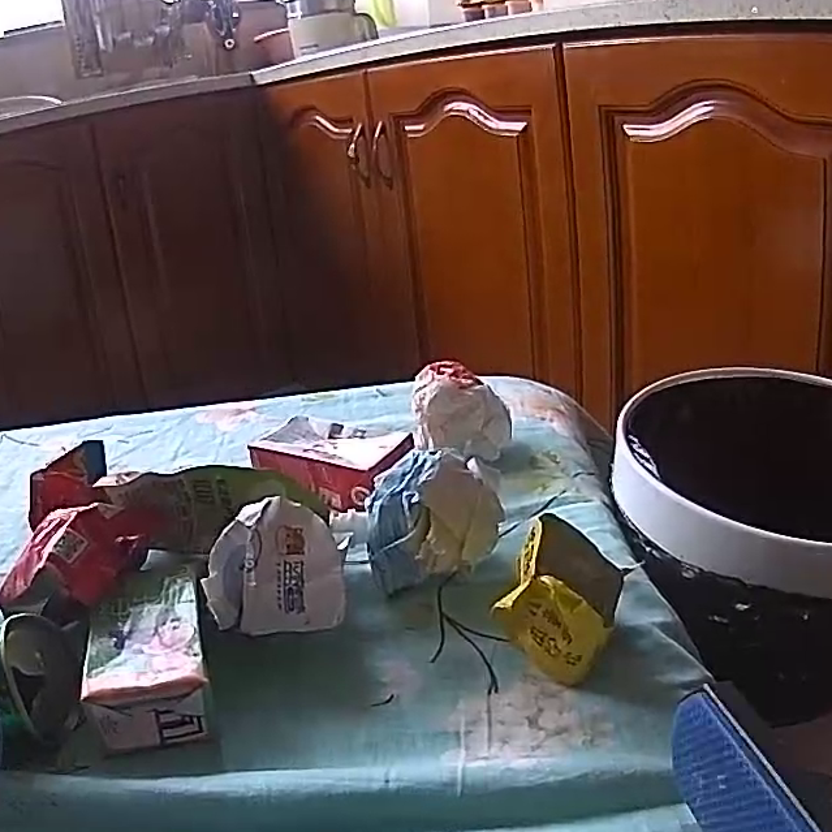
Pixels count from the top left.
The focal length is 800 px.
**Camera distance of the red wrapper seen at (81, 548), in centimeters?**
It's roughly 32.4 centimeters from the lens.

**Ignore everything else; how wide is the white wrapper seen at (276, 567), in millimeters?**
roughly 52 millimeters

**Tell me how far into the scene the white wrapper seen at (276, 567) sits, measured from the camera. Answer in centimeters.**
Maybe 30.5 centimeters.

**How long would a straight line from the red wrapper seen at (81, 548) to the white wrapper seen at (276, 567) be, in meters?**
0.086 meters or so.

